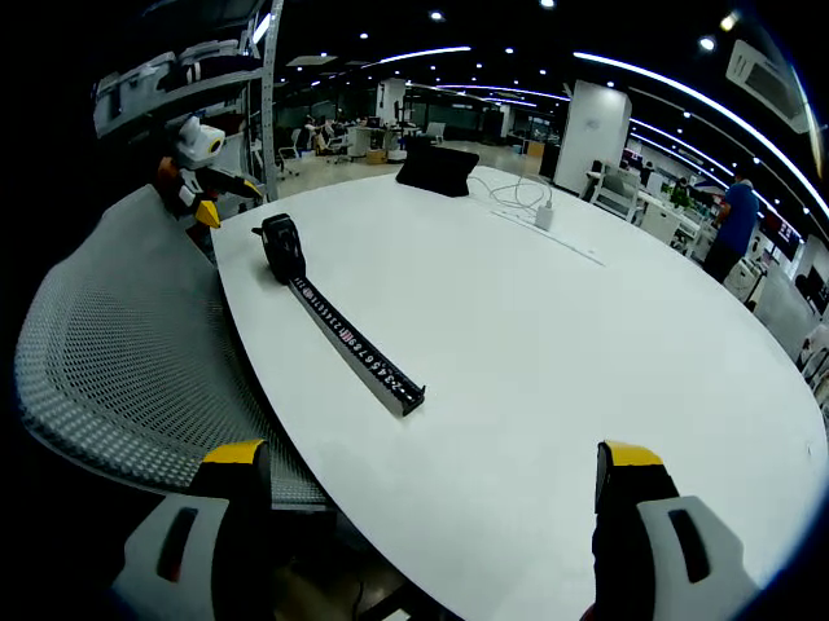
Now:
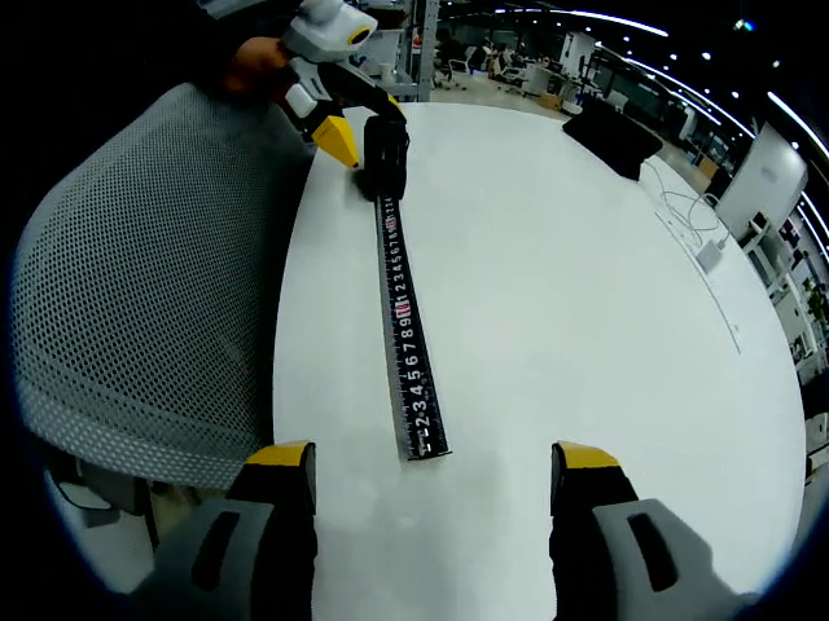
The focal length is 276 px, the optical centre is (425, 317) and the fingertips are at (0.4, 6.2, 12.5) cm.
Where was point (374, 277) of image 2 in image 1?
[314, 328]
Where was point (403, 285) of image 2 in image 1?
[339, 323]
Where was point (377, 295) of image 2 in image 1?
[322, 336]
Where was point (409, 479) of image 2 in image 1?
[408, 427]
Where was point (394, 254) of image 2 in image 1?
[321, 309]
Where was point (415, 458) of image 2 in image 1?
[407, 412]
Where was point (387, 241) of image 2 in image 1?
[312, 304]
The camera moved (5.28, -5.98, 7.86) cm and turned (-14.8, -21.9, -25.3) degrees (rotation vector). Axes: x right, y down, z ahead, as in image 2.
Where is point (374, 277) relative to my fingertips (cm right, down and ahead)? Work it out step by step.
Match in image 1: (314, 328)
Lens distortion: too large to triangulate
Estimated depth ~ 22.3 cm
Right of the camera = (x - centre x) * depth / focal length = (374 - 425) * 22.3 / 276 = -4.1 cm
Down from the camera = (y - centre y) * depth / focal length = (277 - 317) * 22.3 / 276 = -3.2 cm
From the fingertips = (right, down, depth) - fingertips = (-4.1, -3.2, 22.3) - (0.4, 6.2, 12.5) = (-4.5, -9.4, 9.8) cm
Between the fingers? no
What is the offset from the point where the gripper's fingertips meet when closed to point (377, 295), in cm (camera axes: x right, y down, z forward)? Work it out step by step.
Match in image 1: (322, 336)
Lens distortion: too large to triangulate
Estimated depth ~ 21.4 cm
Right of the camera = (x - centre x) * depth / focal length = (377 - 425) * 21.4 / 276 = -3.7 cm
Down from the camera = (y - centre y) * depth / focal length = (295 - 317) * 21.4 / 276 = -1.7 cm
From the fingertips = (right, down, depth) - fingertips = (-3.7, -1.7, 21.4) - (0.4, 6.2, 12.5) = (-4.1, -7.9, 8.9) cm
Between the fingers? no
